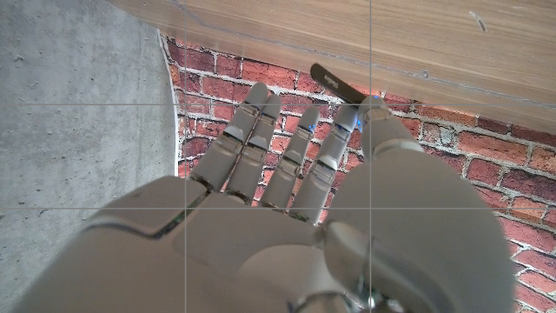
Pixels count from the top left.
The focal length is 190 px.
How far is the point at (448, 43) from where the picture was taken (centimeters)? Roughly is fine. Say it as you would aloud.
Twenty-one centimetres.

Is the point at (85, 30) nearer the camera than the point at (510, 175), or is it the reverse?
The point at (85, 30).

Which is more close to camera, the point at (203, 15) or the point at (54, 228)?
The point at (203, 15).

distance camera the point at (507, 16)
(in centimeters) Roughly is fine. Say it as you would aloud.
Fifteen centimetres.

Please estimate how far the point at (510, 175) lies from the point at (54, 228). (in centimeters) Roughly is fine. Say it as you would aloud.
One hundred seventeen centimetres.

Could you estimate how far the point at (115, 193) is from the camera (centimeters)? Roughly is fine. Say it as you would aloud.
Fifty-four centimetres.

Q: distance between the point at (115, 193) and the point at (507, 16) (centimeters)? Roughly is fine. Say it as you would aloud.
Seventy-seven centimetres.

